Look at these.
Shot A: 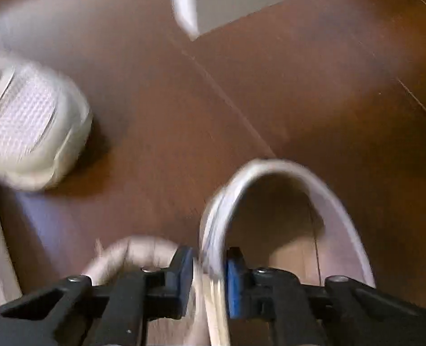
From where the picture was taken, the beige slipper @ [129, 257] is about 18.0 cm away.
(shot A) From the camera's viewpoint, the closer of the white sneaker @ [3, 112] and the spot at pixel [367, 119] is the white sneaker @ [3, 112].
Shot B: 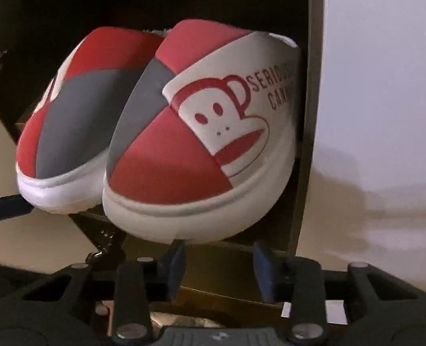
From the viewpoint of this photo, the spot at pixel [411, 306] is 5.8 cm away.
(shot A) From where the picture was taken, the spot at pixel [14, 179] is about 21.7 cm away.
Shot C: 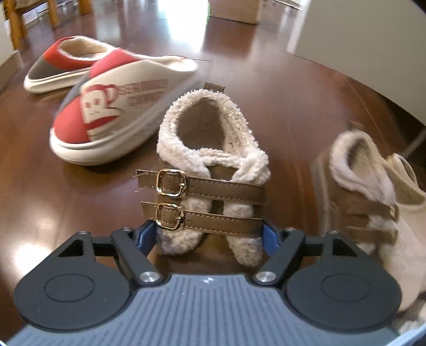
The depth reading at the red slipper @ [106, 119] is 19.2 cm.
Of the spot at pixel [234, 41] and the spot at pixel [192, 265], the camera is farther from the spot at pixel [234, 41].
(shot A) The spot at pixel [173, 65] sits 27.3 cm from the camera.
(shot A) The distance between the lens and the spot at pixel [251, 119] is 25.1 cm.
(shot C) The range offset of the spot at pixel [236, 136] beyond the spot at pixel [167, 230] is 2.4 cm.
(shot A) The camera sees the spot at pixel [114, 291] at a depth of 8.6 cm.
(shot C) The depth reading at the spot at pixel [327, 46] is 18.2 cm.
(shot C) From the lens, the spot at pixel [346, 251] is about 7.1 cm away.
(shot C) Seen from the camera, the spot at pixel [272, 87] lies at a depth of 33.2 cm.
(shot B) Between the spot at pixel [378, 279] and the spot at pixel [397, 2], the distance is 11.0 cm.
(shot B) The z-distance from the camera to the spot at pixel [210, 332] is 6.0 cm.
